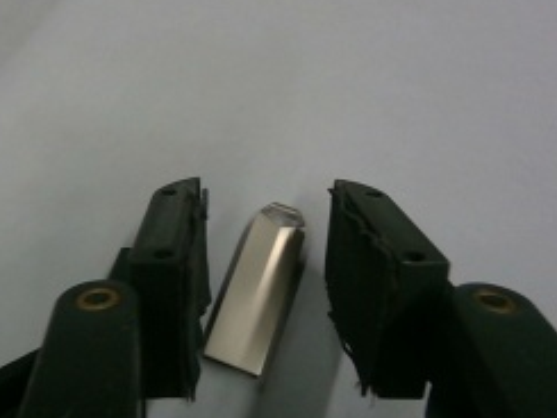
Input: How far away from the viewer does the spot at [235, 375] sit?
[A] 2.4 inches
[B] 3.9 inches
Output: B
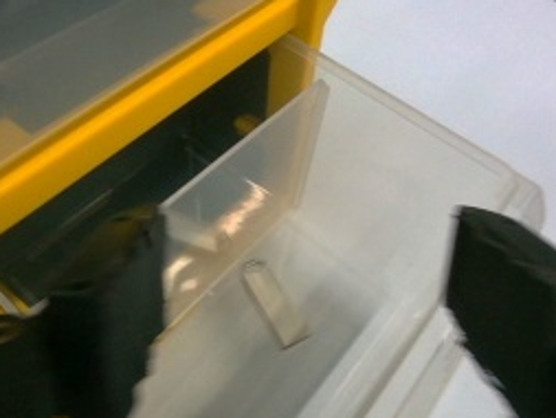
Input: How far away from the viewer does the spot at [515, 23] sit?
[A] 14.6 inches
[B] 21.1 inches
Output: A
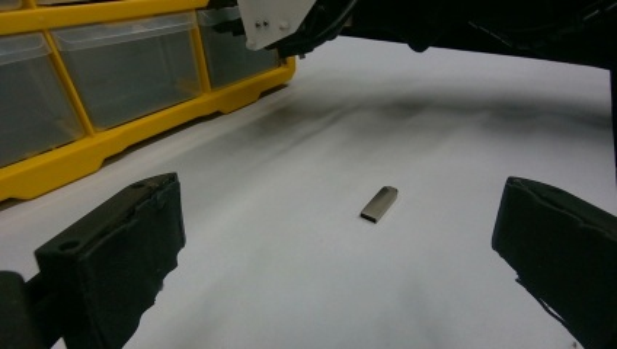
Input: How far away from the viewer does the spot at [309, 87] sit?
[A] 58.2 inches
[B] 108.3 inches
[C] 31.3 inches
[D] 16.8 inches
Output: D
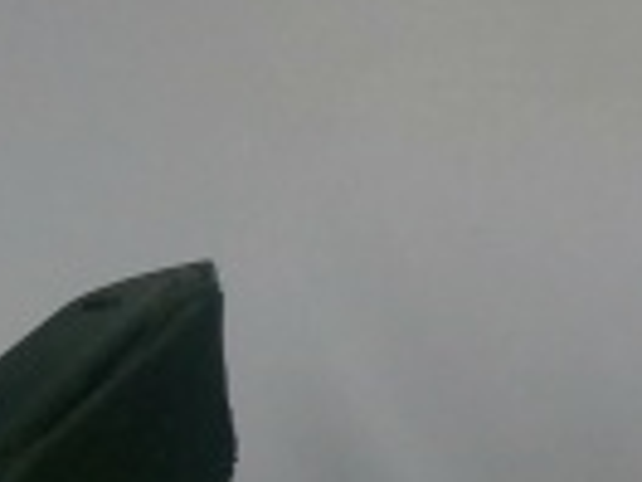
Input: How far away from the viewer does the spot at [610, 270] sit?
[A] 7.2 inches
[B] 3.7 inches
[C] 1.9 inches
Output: A
